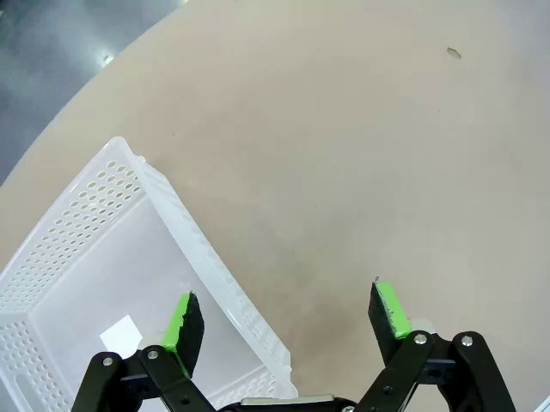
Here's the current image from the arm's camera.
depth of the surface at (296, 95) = 26 centimeters.
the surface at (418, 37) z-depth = 25 centimeters.
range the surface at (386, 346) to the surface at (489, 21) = 35 centimeters.
